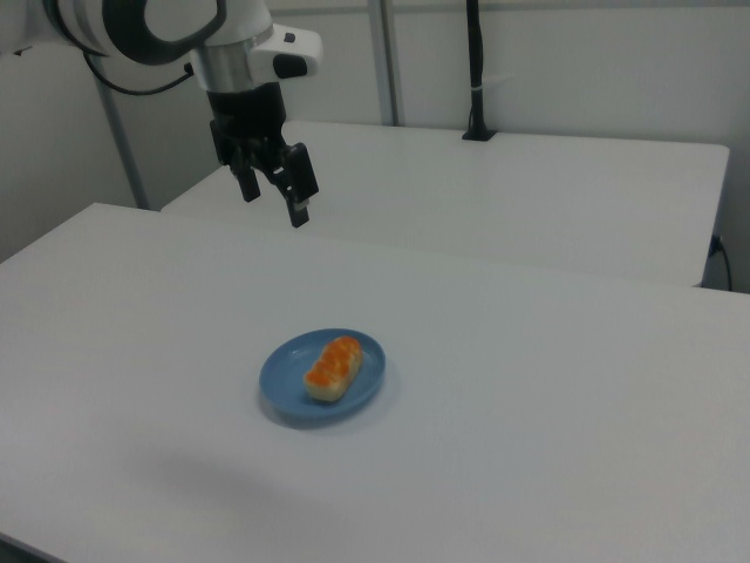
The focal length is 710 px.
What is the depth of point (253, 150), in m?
0.765
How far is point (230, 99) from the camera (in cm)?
71.7
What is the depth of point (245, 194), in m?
0.854
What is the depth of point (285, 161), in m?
0.739
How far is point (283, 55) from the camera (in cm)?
68.7
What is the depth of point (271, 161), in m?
0.764
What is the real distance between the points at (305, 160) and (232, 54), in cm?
13.0
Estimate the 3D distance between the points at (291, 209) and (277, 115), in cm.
10.5
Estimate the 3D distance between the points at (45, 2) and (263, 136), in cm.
22.9
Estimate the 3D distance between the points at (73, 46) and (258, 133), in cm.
18.8
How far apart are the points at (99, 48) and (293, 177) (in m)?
0.221
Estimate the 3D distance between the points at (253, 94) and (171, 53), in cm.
11.7
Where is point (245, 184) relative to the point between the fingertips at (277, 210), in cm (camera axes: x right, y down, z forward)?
-3.9, -3.2, 0.8
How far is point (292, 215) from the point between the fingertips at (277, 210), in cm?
5.1
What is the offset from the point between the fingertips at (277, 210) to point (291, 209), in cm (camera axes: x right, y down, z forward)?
2.3, 0.4, -5.0
